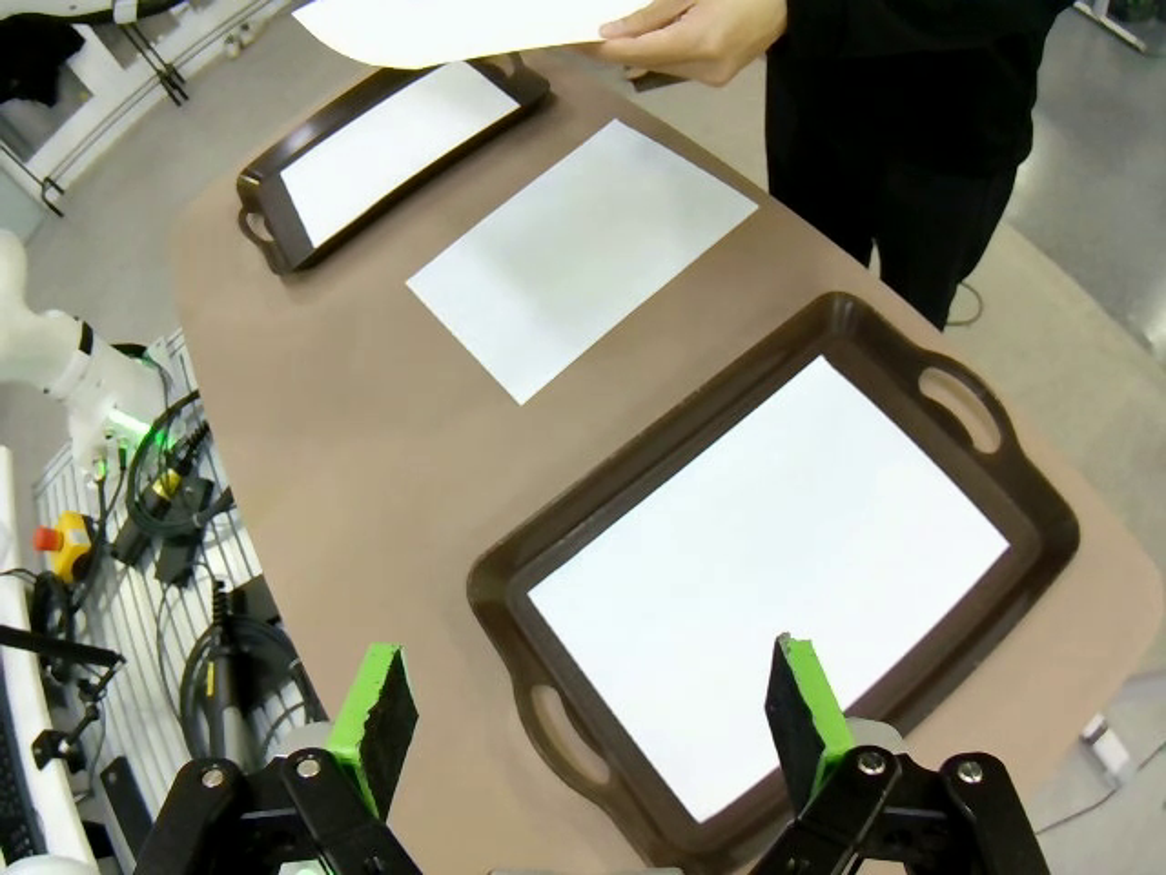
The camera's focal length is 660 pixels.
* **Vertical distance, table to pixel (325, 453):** 0.0cm
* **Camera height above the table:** 47.3cm
